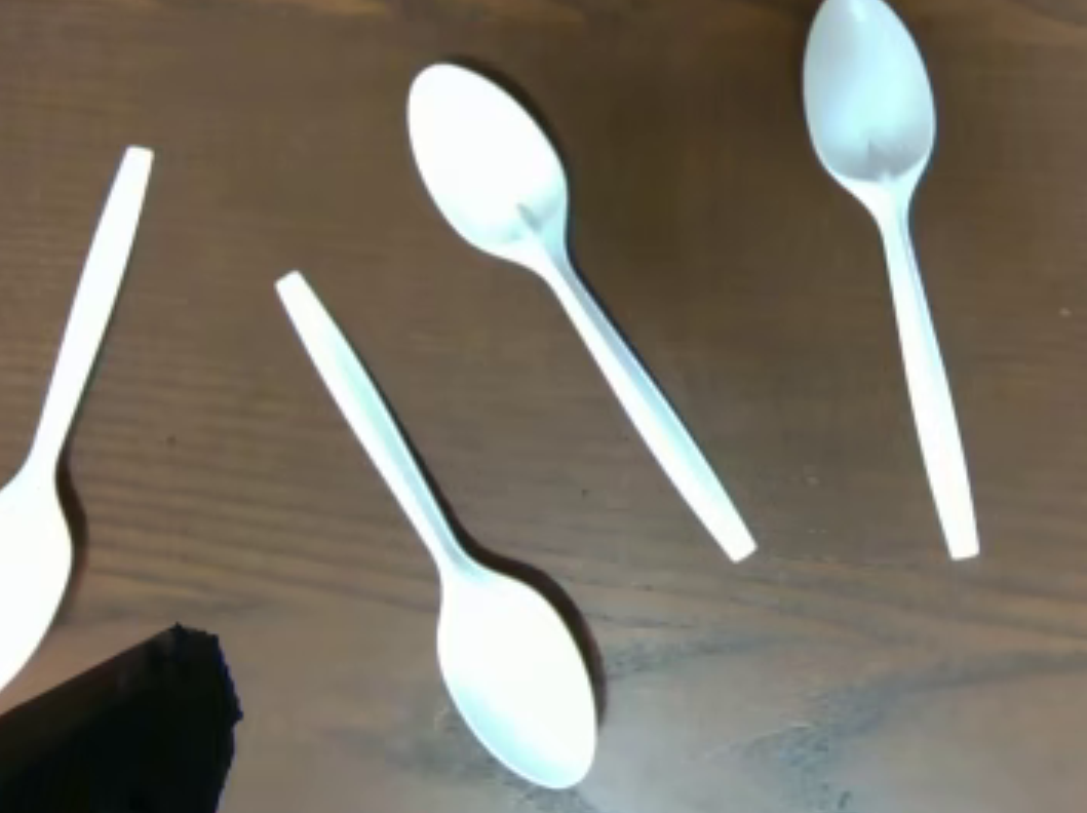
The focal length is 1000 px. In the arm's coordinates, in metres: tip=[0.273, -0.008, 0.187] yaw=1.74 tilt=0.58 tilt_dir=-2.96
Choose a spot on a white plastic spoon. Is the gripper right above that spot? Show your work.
White plastic spoon: at (869, 97)
Spot straight below the gripper: (691, 529)
Error right in the image ≈ 0.051 m
Error up in the image ≈ 0.126 m
Image right, in the arm's axes = (cos(yaw), sin(yaw)) = (cos(1.74), sin(1.74)) = (-0.168, 0.986)
Image up, in the arm's axes = (-sin(yaw), cos(yaw)) = (-0.986, -0.168)
Move = error right * image right + error up * image up = 0.051 * (-0.168, 0.986) + 0.126 * (-0.986, -0.168) = (-0.133, 0.029) m
Target = tip + move = (0.273, -0.008) + (-0.133, 0.029) = (0.140, 0.021) m
Length of the move = sqrt((-0.133)^2 + 0.029^2) = 0.136 m
Lined up (within 0.02 m)? 0.136 >= 0.02, so no
